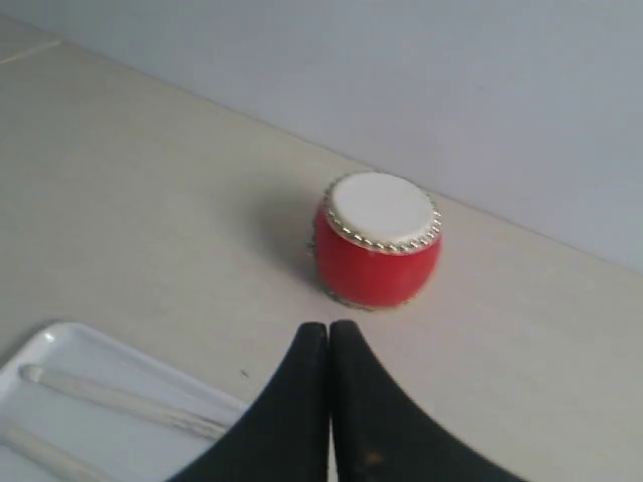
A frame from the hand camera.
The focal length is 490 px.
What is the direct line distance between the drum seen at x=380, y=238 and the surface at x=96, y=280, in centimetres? approx. 30 centimetres
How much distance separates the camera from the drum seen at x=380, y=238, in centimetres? approx. 47 centimetres
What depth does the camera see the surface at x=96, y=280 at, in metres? approx. 0.52 metres
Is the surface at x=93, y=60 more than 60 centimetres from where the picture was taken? yes
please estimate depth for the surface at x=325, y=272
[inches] approx. 20 inches
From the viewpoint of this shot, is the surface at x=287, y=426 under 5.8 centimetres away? no
